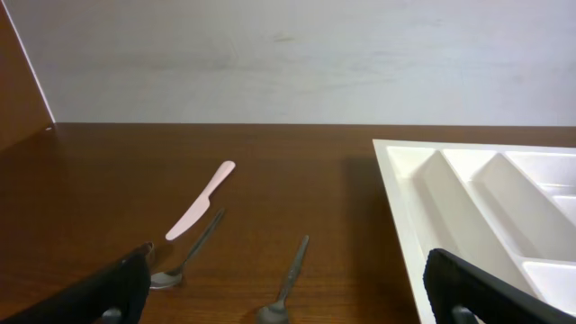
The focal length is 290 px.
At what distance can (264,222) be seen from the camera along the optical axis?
35.7 cm

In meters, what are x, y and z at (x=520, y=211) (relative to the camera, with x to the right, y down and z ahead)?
(0.278, 0.058, 0.347)

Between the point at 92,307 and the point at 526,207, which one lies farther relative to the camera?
the point at 526,207

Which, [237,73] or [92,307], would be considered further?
[237,73]

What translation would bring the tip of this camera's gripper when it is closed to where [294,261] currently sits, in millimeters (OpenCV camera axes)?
(7, 70, 210)

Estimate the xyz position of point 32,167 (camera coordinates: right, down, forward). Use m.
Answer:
(-0.423, 0.008, 0.477)

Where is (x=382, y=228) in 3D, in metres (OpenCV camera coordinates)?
(0.110, 0.078, 0.348)

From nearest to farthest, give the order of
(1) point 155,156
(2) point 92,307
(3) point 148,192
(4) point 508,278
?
(2) point 92,307
(4) point 508,278
(3) point 148,192
(1) point 155,156

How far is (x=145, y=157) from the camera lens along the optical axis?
1.651 ft

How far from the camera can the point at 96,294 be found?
0.071 metres

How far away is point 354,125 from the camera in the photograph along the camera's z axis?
24.02 inches

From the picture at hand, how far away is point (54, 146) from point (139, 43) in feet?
0.826

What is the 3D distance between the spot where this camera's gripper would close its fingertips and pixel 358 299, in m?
0.205

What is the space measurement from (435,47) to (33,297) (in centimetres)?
66.7

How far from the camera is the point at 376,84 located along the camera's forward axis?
0.573 m

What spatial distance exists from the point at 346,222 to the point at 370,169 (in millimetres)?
135

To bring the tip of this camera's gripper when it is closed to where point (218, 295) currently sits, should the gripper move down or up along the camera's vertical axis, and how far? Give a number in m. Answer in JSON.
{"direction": "down", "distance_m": 0.090}

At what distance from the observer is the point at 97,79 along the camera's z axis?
586 millimetres

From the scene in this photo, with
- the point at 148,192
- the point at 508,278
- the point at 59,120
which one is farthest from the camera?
the point at 59,120

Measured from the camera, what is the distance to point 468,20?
1.679 feet

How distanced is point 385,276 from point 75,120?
69.0 cm

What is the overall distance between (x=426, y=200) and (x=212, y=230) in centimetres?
28.0

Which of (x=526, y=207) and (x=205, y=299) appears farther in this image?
(x=526, y=207)

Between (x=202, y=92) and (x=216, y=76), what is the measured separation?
0.047 metres

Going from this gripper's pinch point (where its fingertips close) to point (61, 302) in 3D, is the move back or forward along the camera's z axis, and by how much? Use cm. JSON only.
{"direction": "back", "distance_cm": 3.3}

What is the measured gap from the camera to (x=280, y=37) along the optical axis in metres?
0.537

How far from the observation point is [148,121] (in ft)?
2.053
